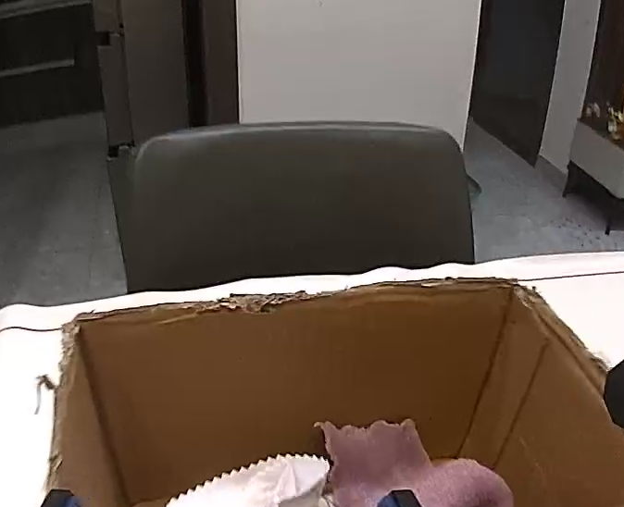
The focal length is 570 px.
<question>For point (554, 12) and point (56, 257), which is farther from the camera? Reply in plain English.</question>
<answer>Point (554, 12) is deeper.</answer>
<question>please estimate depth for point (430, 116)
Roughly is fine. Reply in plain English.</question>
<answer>The depth is 1.4 metres.</answer>
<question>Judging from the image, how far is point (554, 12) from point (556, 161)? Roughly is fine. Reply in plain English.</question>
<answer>roughly 0.8 metres</answer>
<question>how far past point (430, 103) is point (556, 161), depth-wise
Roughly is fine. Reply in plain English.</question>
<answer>Something like 1.3 metres.</answer>
